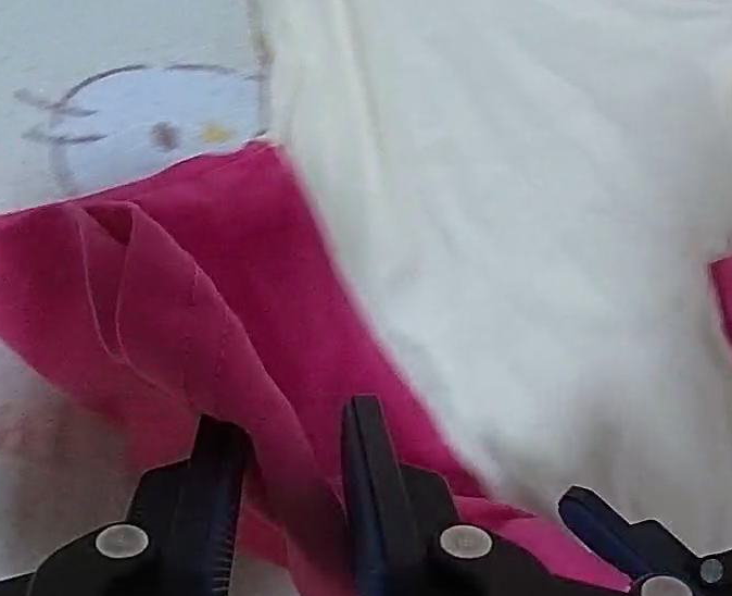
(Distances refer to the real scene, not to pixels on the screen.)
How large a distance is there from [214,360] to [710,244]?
39.3 cm

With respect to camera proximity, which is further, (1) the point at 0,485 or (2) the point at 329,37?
(2) the point at 329,37

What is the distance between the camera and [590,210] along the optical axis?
1.115ft

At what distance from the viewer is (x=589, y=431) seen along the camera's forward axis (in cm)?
28.3

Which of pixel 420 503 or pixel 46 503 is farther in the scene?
pixel 46 503

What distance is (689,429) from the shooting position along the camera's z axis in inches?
12.67

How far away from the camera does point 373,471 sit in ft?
0.311

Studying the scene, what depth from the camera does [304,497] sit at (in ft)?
0.359

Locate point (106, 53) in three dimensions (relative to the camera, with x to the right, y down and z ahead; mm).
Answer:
(-99, -93, 230)

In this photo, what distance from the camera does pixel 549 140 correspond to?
342 mm

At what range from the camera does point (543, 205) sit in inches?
12.61

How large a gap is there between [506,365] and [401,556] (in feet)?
0.656

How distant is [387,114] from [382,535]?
0.231 m

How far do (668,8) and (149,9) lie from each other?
0.435 meters

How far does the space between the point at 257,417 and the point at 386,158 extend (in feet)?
0.612

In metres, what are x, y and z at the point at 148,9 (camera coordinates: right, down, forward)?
(-0.088, -0.118, 0.246)

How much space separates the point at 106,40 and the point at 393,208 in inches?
5.24

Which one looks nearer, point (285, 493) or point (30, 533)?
point (285, 493)

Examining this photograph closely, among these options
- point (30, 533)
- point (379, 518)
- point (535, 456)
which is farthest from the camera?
point (535, 456)

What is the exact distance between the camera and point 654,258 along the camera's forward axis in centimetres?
35.8

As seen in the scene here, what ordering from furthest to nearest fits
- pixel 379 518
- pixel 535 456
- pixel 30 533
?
pixel 535 456 > pixel 30 533 > pixel 379 518

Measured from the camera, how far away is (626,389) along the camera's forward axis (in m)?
0.306

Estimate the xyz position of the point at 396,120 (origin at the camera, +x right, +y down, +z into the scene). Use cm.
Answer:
(1.4, -7.8, 28.7)
